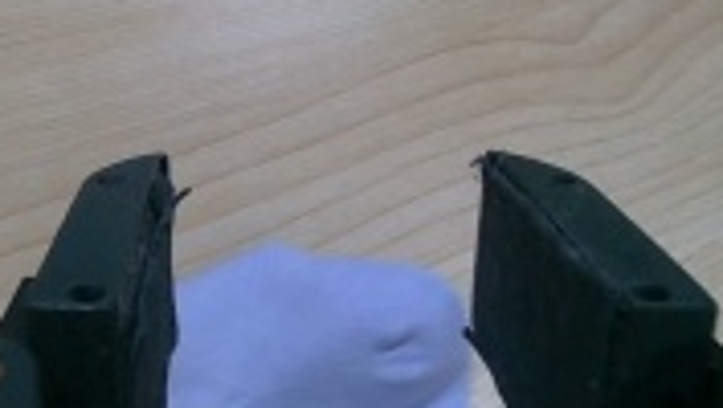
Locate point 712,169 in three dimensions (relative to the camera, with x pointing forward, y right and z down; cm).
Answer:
(25.4, 9.3, -1.0)

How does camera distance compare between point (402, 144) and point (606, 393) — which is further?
point (402, 144)

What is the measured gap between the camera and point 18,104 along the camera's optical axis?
224mm

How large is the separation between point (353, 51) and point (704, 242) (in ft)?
0.346

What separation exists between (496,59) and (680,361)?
198 mm

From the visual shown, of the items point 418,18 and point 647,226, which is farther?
point 418,18

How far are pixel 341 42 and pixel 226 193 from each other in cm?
6.5

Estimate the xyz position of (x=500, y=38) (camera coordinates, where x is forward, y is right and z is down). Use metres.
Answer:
(0.272, 0.040, -0.050)

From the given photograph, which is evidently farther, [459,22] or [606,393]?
[459,22]

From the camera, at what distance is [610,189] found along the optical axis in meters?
0.243

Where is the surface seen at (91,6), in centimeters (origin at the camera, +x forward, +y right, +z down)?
(25.0, -7.9, -5.8)

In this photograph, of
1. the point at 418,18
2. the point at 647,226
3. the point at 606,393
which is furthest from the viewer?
the point at 418,18

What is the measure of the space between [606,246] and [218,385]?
11.5 centimetres

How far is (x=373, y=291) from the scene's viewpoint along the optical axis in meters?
0.187

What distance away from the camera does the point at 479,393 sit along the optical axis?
200 millimetres

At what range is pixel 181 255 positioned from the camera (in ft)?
0.678

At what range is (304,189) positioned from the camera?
225 millimetres

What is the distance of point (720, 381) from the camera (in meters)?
0.074

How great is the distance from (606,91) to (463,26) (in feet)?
0.148

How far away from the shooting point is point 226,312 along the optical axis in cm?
18.6

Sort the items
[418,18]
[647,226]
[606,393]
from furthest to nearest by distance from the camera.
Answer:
[418,18], [647,226], [606,393]

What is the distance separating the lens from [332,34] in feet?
0.855

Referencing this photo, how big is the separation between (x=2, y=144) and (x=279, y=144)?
0.072 m
